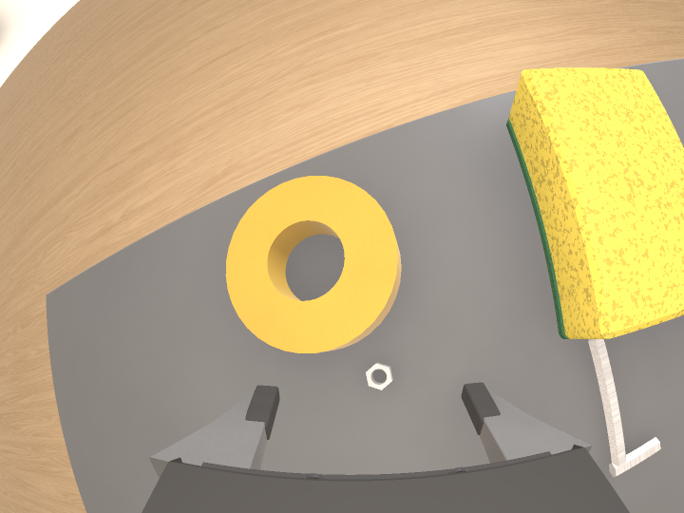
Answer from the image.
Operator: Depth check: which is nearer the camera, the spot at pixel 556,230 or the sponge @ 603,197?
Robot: Going with the sponge @ 603,197.
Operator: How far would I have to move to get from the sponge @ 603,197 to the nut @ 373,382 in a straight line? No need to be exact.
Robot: About 11cm, straight-line.
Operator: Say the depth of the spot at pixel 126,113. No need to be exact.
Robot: Estimated at 127cm.
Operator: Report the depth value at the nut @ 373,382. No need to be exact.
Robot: The depth is 13cm.
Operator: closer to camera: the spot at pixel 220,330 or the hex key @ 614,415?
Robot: Closer: the hex key @ 614,415
